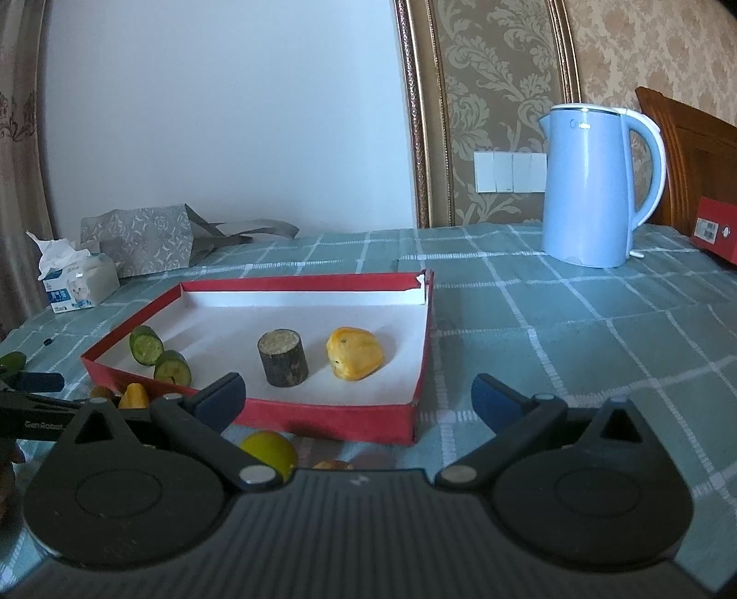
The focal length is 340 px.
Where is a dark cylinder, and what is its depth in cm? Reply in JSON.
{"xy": [280, 348], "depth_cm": 25.1}
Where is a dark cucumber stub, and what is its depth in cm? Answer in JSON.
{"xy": [147, 346], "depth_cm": 28.9}
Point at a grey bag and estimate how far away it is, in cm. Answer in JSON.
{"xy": [167, 237], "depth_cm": 56.0}
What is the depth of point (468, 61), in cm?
57.5
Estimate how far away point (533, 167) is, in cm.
65.1
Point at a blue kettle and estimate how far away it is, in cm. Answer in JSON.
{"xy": [589, 215], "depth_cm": 39.4}
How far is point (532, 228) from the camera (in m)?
0.587
